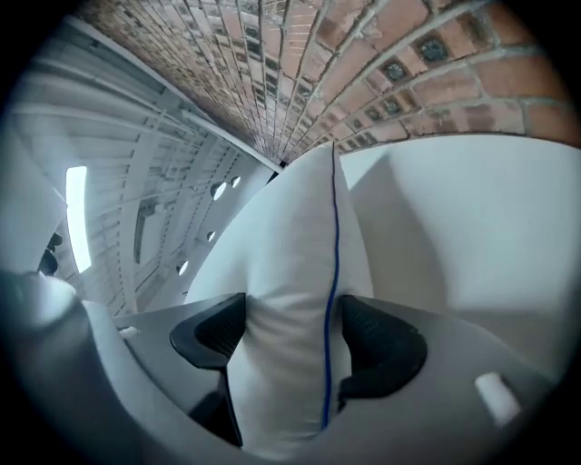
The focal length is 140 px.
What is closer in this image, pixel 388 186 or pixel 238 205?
pixel 388 186

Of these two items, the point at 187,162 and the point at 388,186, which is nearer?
the point at 388,186

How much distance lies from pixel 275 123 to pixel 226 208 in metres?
4.748

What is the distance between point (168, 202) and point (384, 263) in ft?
13.996

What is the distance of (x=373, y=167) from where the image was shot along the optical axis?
329 mm

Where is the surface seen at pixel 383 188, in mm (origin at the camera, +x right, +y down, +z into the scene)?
(208, -91, 270)

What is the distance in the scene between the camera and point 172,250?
3.814 m

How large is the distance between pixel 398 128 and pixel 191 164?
4.210 meters

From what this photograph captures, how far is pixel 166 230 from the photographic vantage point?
10.814 feet

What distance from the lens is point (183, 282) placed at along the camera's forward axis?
13.913ft

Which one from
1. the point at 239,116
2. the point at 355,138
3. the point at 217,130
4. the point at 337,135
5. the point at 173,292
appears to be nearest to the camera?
the point at 355,138

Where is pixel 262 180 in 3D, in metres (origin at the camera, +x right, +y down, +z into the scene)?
(-1.053, -1.758, 4.750)

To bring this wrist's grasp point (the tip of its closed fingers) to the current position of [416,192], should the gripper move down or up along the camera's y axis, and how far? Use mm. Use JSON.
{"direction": "up", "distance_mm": 115}

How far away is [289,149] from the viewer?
107.0 cm

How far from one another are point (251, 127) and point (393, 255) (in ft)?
4.601

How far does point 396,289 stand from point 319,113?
534 millimetres

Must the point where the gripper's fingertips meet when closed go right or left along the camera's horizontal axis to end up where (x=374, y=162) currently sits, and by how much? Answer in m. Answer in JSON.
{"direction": "right", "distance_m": 0.241}

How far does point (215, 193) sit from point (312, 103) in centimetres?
335.3

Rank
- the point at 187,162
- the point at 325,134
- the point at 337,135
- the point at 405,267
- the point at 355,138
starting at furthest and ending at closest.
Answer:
the point at 187,162 > the point at 325,134 > the point at 337,135 > the point at 355,138 > the point at 405,267

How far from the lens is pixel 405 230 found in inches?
7.35

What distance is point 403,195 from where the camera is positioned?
0.211 m

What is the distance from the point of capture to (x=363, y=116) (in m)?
0.273

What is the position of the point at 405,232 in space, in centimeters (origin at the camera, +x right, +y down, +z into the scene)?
(18.5, 0.5, 18.6)

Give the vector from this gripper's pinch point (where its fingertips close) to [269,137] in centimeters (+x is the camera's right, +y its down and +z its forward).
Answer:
(-19.4, -86.2, 96.9)

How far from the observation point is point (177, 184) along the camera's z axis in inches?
110.01

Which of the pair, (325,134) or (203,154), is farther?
(203,154)

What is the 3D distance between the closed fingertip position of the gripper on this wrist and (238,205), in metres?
5.281
